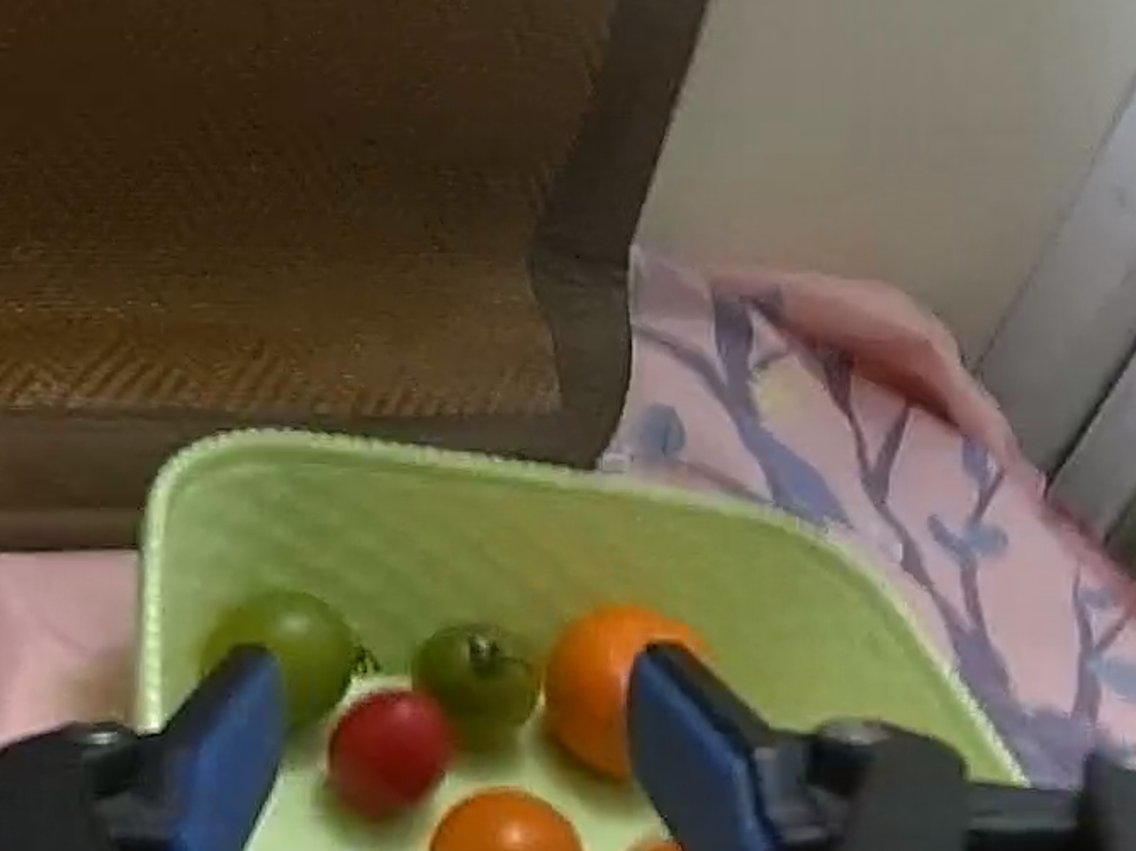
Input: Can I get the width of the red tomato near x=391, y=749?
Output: 0.026 m
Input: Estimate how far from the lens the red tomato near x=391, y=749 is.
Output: 0.229 m
